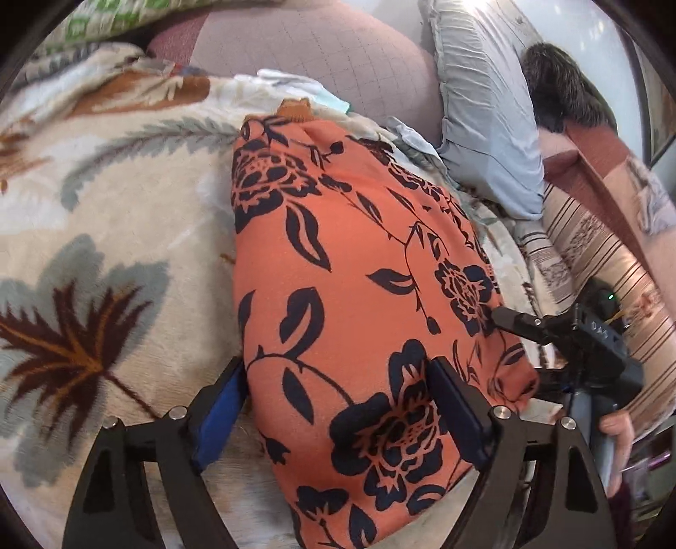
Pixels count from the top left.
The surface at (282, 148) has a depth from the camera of 0.14 meters.
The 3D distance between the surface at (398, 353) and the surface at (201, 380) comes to 0.09 meters.
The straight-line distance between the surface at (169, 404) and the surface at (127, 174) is 0.16 meters.
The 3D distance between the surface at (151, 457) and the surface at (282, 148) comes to 0.17 meters.
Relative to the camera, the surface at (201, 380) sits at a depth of 0.11 meters.
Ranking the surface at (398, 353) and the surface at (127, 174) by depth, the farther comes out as the surface at (127, 174).
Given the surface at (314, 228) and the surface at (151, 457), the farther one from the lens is the surface at (314, 228).
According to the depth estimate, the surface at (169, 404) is 0.09 meters from the camera.
